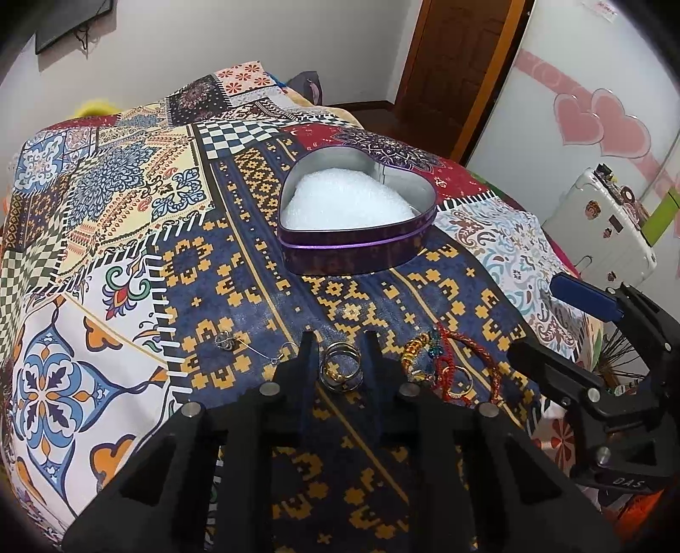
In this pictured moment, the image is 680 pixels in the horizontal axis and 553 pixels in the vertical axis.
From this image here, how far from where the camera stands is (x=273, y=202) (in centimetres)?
19.0

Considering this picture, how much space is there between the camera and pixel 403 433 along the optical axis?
61 mm

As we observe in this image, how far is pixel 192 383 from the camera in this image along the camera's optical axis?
0.356ft

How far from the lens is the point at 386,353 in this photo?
0.424 feet

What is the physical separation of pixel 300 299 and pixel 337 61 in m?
1.786

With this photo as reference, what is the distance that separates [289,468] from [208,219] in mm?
170

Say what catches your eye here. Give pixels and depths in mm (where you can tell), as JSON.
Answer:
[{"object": "heart tin", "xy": [357, 250], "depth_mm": 137}, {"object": "red bracelet", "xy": [468, 366]}, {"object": "bed", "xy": [128, 238], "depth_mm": 155}]

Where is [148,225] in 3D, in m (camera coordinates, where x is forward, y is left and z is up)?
(0.162, 0.152, 0.039)

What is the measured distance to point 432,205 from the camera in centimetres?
14.3

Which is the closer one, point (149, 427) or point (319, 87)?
point (149, 427)

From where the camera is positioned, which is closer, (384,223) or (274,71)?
(384,223)

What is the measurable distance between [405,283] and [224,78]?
67.0cm

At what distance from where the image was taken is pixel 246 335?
12.8 centimetres

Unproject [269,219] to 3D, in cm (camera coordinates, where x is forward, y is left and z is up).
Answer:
(17.8, 5.1, 3.9)

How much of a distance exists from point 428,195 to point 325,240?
0.074 m

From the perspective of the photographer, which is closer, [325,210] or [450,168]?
[325,210]

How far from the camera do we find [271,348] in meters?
0.126

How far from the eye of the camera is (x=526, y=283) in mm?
150
